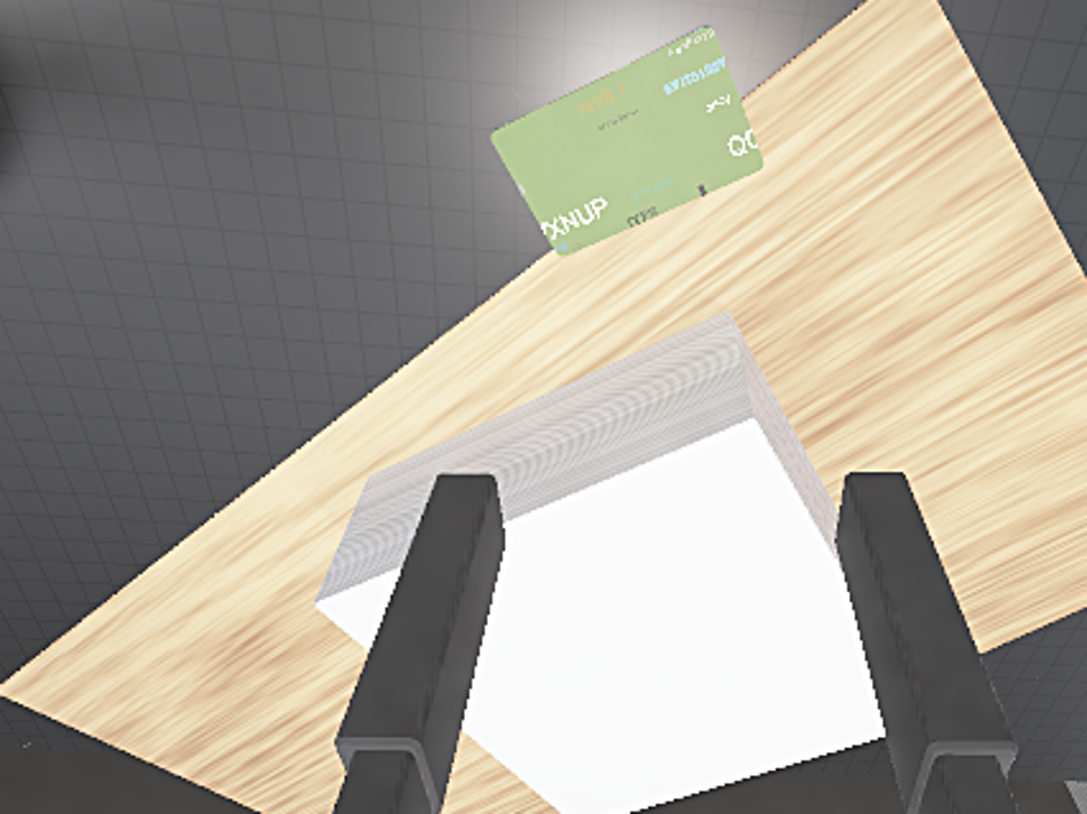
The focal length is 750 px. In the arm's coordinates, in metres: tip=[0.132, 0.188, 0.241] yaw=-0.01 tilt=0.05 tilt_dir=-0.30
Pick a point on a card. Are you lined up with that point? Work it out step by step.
Card: at (631, 144)
Where the gripper would land: (643, 144)
Gap right in the image ≈ -0.005 m
Gap up in the image ≈ 0.000 m
Image right, in the arm's axes = (cos(yaw), sin(yaw)) = (cos(-0.01), sin(-0.01)) = (1.000, -0.010)
Image up, in the arm's axes = (-sin(yaw), cos(yaw)) = (0.010, 1.000)
Move = gap right · image right + gap up · image up = -0.005 · (1.000, -0.010) + 0.000 · (0.010, 1.000) = (-0.005, 0.000) m
New position = tip + move = (0.132, 0.188) + (-0.005, 0.000) = (0.127, 0.188) m
Length of the move = √((-0.005)² + 0.000²) = 0.005 m
Lined up (within 0.02 m)? 0.005 < 0.02, so yes
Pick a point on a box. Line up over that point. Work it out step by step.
Box: at (641, 583)
Where the gripper would land: (643, 144)
Gap right in the image ≈ -0.006 m
Gap up in the image ≈ -0.146 m
Image right, in the arm's axes = (cos(yaw), sin(yaw)) = (cos(-0.01), sin(-0.01)) = (1.000, -0.010)
Image up, in the arm's axes = (-sin(yaw), cos(yaw)) = (0.010, 1.000)
Move = gap right · image right + gap up · image up = -0.006 · (1.000, -0.010) + (-0.146) · (0.010, 1.000) = (-0.007, -0.146) m
New position = tip + move = (0.132, 0.188) + (-0.007, -0.146) = (0.125, 0.042) m
Length of the move = √((-0.007)² + (-0.146)²) = 0.146 m
Lined up before the move (within 0.02 m)? 0.146 ≥ 0.02, so no
